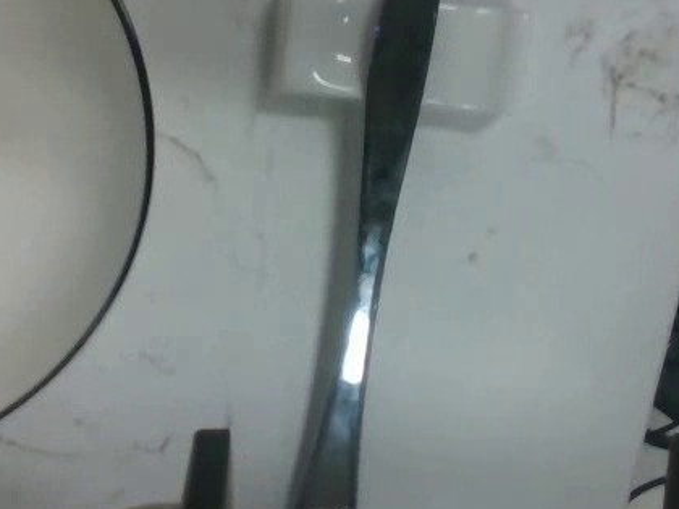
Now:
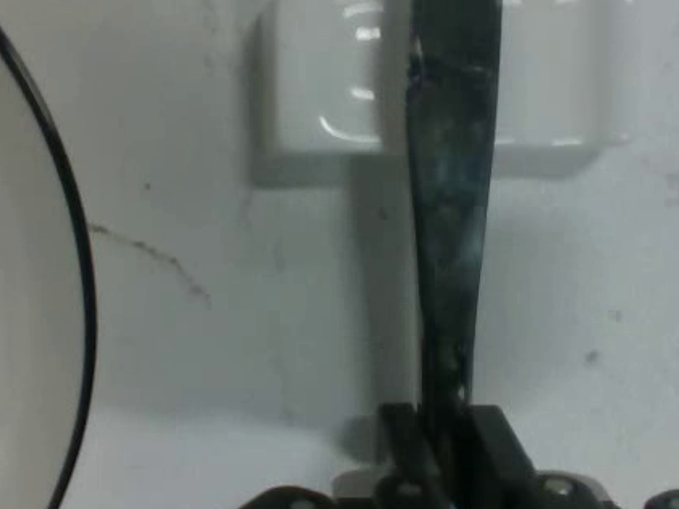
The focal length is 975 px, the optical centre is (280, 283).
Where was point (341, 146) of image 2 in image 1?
[325, 91]
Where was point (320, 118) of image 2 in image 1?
[313, 71]
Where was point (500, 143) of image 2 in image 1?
[427, 102]
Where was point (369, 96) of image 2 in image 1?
[347, 60]
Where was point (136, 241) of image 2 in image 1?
[174, 139]
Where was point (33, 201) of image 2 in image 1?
[110, 102]
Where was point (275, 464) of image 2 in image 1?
[251, 305]
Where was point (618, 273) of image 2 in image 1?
[497, 202]
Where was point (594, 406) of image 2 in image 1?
[469, 290]
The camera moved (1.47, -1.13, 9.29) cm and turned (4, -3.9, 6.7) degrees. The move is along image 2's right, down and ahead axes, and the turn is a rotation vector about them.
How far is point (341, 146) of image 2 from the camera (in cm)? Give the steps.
Match in image 1: (325, 91)
Lens distortion: small
Corrected for the turn = (325, 91) rotated by (-4, 3.9, -6.7) degrees = (372, 152)
Shift in x = 372 - 341 = 31 px
Pixels from centre = 372 - 280 = 92 px
Depth = (focal length * move right - pixels from centre * move ahead) / shift = (975 * 1.47 - 92 * 9.29) / 31 = (1433.25 - 854.68) / 31 = 578.57 / 31 = 18.7 cm
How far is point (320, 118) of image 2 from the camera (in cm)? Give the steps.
Match in image 1: (313, 71)
Lens distortion: small
Corrected for the turn = (313, 71) rotated by (-4, 3.9, -6.7) degrees = (358, 134)
Shift in x = 358 - 320 = 38 px
Pixels from centre = 358 - 280 = 78 px
Depth = (focal length * move right - pixels from centre * move ahead) / shift = (975 * 1.47 - 78 * 9.29) / 38 = (1433.25 - 724.62) / 38 = 708.63 / 38 = 18.6 cm
